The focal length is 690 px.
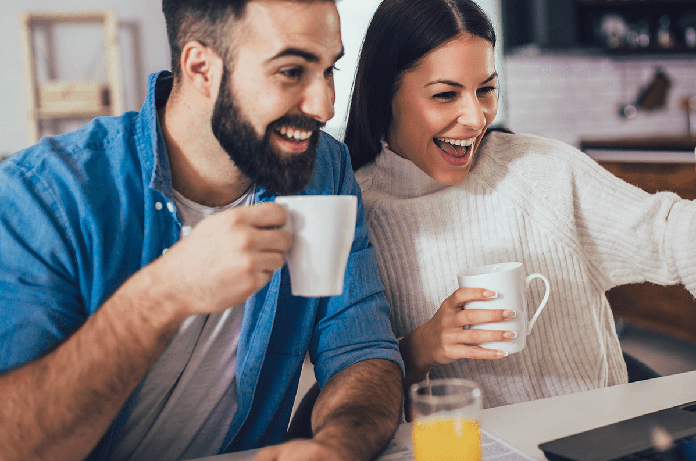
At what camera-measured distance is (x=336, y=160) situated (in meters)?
1.30

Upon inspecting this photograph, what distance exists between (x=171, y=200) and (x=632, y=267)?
90cm

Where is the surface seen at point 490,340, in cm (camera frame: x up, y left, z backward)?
(-16, -21, -103)

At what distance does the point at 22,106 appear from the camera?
377 cm

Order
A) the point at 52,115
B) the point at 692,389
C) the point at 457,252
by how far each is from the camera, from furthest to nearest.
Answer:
the point at 52,115
the point at 457,252
the point at 692,389

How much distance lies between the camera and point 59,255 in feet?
3.10

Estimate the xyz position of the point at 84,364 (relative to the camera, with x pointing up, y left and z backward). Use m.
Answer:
(-0.15, 0.30, -0.80)

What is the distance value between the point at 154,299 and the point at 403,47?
79cm

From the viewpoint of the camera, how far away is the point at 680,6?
475 cm

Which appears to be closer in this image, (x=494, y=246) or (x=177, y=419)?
(x=177, y=419)

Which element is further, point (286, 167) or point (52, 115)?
point (52, 115)

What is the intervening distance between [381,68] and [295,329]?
0.57m

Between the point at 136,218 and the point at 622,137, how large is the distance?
3.65 metres

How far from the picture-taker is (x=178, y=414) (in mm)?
1112

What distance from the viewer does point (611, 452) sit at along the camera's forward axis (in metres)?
0.75

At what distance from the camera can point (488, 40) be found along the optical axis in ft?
4.48

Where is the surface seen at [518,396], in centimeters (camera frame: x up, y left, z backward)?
(-33, -34, -135)

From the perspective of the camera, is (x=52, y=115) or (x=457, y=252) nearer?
(x=457, y=252)

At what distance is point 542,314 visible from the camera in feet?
4.48

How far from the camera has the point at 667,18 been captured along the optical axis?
4.77 m

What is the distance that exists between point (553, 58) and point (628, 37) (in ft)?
1.68

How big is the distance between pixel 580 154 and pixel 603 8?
146 inches

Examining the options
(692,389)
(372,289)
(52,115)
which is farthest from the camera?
(52,115)
